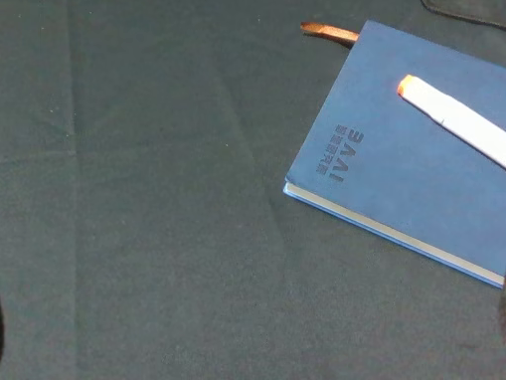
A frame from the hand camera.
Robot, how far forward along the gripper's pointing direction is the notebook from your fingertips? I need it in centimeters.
24.3 cm

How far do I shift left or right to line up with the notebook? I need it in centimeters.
Right by 9.3 cm

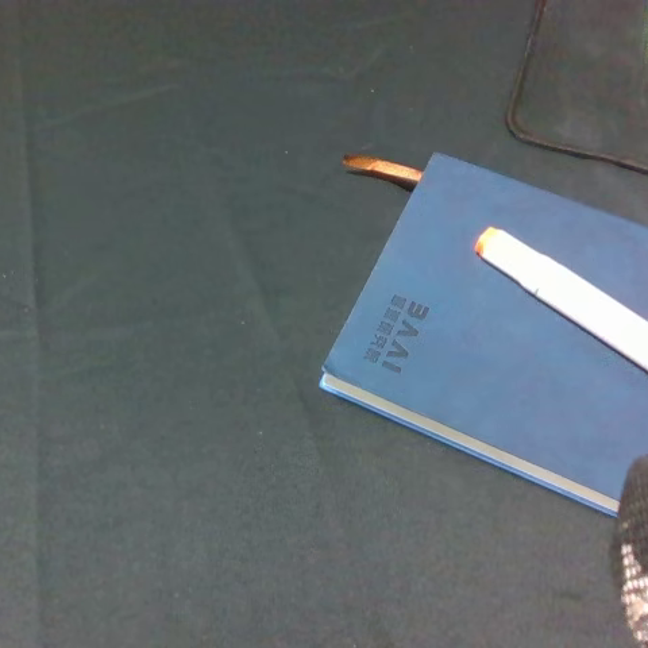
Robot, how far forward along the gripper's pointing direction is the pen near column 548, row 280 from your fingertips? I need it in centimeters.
26.4 cm

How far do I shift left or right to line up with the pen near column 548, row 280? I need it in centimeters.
Right by 14.4 cm

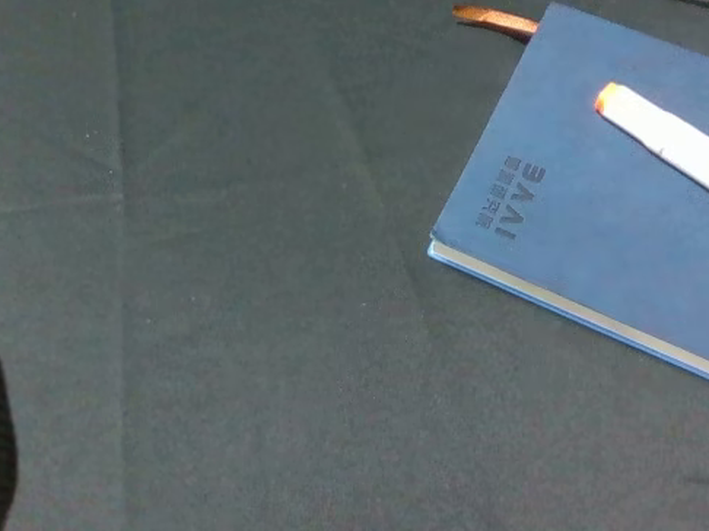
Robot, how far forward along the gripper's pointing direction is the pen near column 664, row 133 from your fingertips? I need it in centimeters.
26.6 cm

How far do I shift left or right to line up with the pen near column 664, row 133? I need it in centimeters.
Right by 13.9 cm

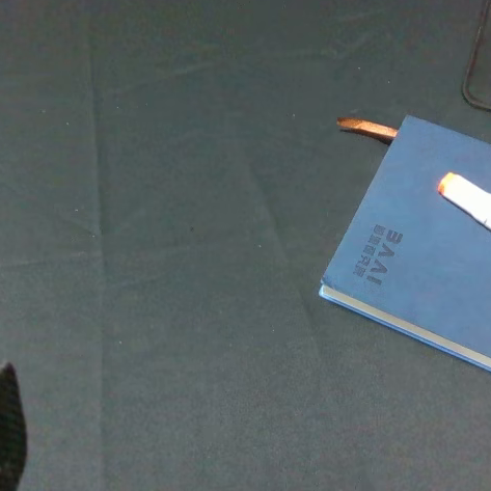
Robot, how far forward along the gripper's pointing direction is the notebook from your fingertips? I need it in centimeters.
24.5 cm

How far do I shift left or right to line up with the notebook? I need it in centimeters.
Right by 9.3 cm

